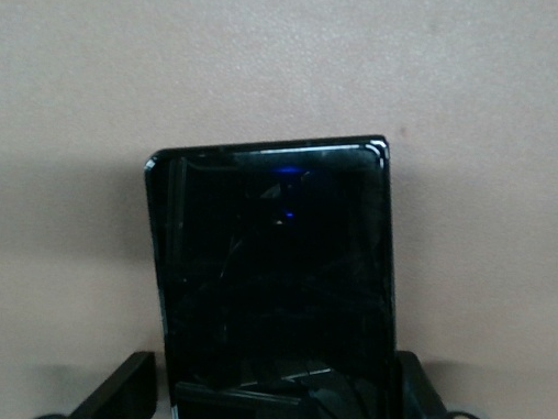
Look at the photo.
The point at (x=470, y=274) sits 13.4cm from the camera.
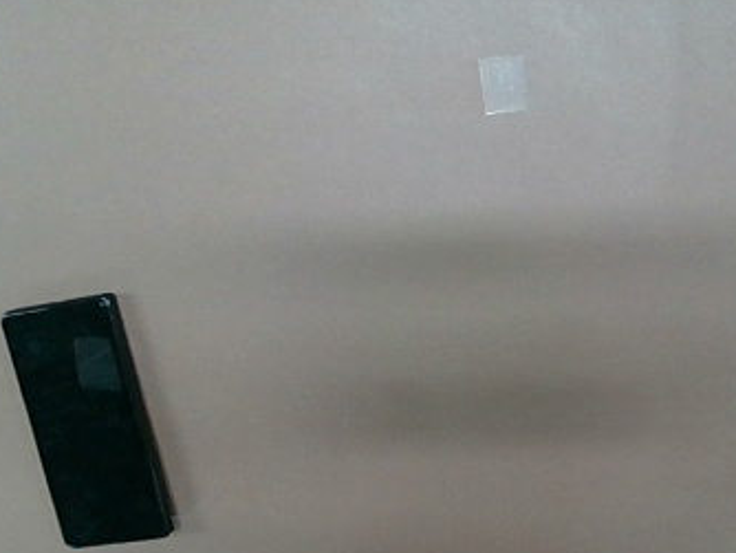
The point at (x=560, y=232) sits 47.3cm from the camera.
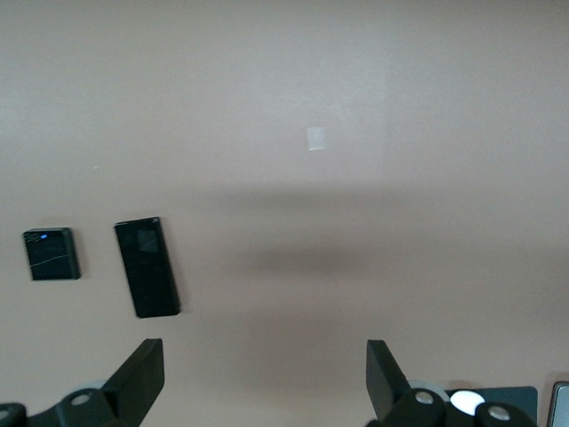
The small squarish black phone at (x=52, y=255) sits 53.2cm from the camera.
